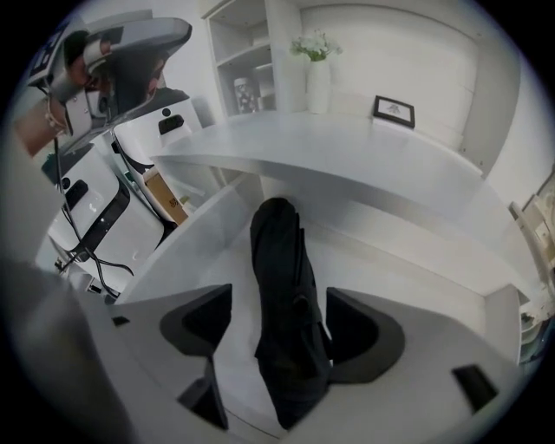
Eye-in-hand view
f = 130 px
Please verify whether the lens is less than 6.1 centimeters from the open drawer at (195, 234). (Y/N)
Answer:
N.
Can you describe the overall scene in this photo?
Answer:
A fisheye wrist camera looks down at a white piece of furniture with an open drawer, where a long black folded item lies between the gripper's dark-tipped fingers. A white vase of pale flowers and a small dark-framed picture stand on the surface above. White equipment with black cables is off to the left, and part of another device is at the upper left.
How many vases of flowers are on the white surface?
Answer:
There is one vase of flowers.
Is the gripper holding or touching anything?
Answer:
The gripper's fingers are open on either side of a long black folded item, and it does not appear to be gripped.
